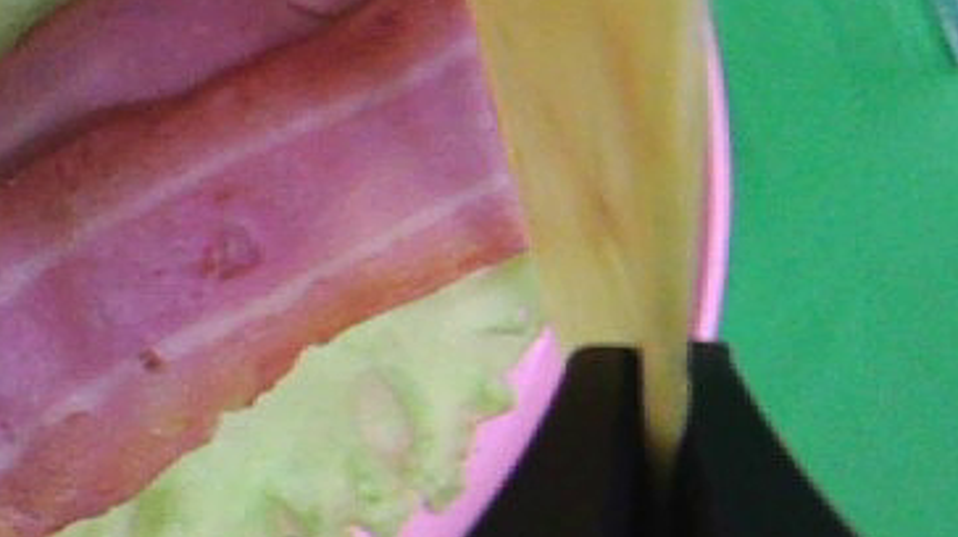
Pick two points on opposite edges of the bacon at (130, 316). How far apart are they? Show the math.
Physical span ≈ 4.3 cm
Endpoints: (44, 154), (197, 442)
Apparent span = √((197 − 44)² + (442 − 154)²) = 326 px
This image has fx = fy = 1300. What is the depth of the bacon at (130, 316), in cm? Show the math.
Depth = focal length × physical span / apparent span = 1300 × 4.3 / 326 = 17.1 cm
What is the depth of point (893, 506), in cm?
29.3
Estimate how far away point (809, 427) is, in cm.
27.7
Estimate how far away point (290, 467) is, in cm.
18.5
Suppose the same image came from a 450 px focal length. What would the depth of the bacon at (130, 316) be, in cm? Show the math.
Depth = focal length × physical span / apparent span = 450 × 4.3 / 326 = 5.9 cm
